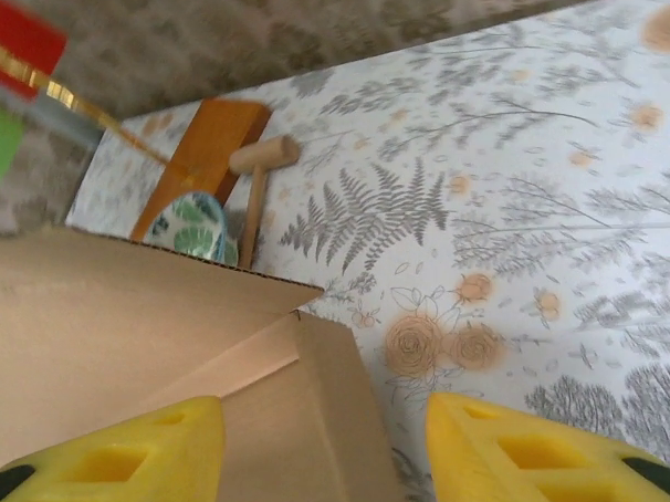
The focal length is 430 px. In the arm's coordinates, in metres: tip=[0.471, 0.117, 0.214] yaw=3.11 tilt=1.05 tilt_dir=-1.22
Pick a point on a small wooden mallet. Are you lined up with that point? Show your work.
Small wooden mallet: pixel (259, 168)
Where the gripper would land if it went straight down: (515, 454)
Offset right in the image ≈ -0.180 m
Offset up in the image ≈ 0.265 m
Image right, in the arm's axes = (cos(yaw), sin(yaw)) = (cos(3.11), sin(3.11)) = (-1.000, 0.032)
Image up, in the arm's axes = (-sin(yaw), cos(yaw)) = (-0.032, -1.000)
Move = offset right × image right + offset up × image up = -0.180 × (-1.000, 0.032) + 0.265 × (-0.032, -1.000) = (0.172, -0.271) m
Target = tip + move = (0.471, 0.117) + (0.172, -0.271) = (0.643, -0.154) m
Length of the move = √(0.172² + (-0.271)²) = 0.321 m
Lined up (within 0.02 m)? 0.321 ≥ 0.02, so no
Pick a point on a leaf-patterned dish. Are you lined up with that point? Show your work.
Leaf-patterned dish: pixel (189, 223)
Where the gripper would land if it went straight down: (515, 454)
Offset right in the image ≈ -0.259 m
Offset up in the image ≈ 0.223 m
Image right, in the arm's axes = (cos(yaw), sin(yaw)) = (cos(3.11), sin(3.11)) = (-1.000, 0.032)
Image up, in the arm's axes = (-sin(yaw), cos(yaw)) = (-0.032, -1.000)
Move = offset right × image right + offset up × image up = -0.259 × (-1.000, 0.032) + 0.223 × (-0.032, -1.000) = (0.252, -0.231) m
Target = tip + move = (0.471, 0.117) + (0.252, -0.231) = (0.723, -0.114) m
Length of the move = √(0.252² + (-0.231)²) = 0.342 m
Lined up (within 0.02 m)? 0.342 ≥ 0.02, so no
